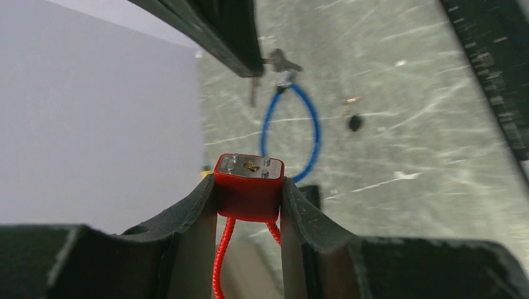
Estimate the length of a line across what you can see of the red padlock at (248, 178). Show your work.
Physical size ≈ 3.4 cm
Opposite edges: (243, 220), (251, 155)
Size in pixels = √((251 − 243)² + (220 − 155)²) = 65 px
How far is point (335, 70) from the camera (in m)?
0.52
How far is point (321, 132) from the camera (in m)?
0.53
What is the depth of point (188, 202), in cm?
10.2
